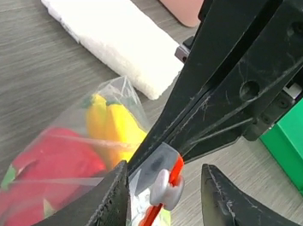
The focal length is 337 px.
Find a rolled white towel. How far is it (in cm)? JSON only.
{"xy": [110, 25], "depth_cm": 39.4}
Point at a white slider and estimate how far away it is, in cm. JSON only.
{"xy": [168, 185], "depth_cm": 15.5}
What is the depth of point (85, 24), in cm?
39.0
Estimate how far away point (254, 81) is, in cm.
15.3
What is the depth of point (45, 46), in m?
0.397
